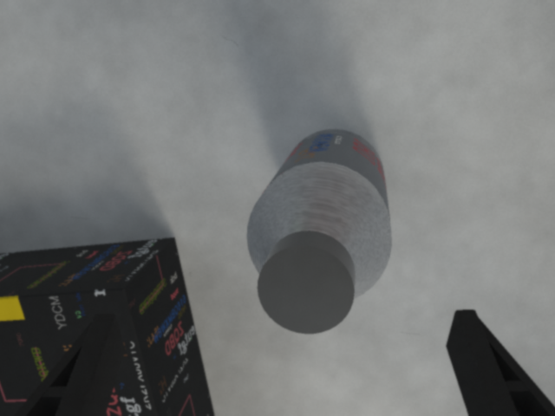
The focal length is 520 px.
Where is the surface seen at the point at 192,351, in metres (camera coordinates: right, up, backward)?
(-0.053, -0.090, -0.325)

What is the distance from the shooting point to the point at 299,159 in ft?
0.708

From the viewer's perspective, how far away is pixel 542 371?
30.3cm

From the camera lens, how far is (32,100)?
305 millimetres

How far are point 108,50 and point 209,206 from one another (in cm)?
10.3

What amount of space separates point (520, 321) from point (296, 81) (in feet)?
0.616

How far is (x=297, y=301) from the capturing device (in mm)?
160

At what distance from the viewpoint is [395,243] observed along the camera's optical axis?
0.967 feet

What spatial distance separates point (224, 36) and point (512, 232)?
0.189 m

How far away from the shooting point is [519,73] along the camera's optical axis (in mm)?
257

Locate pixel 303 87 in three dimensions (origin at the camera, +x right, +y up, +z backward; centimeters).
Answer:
(1.4, 6.5, -27.7)

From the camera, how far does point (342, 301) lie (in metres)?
0.157

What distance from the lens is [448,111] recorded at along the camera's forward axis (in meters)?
0.268

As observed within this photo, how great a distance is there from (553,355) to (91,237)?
0.945ft
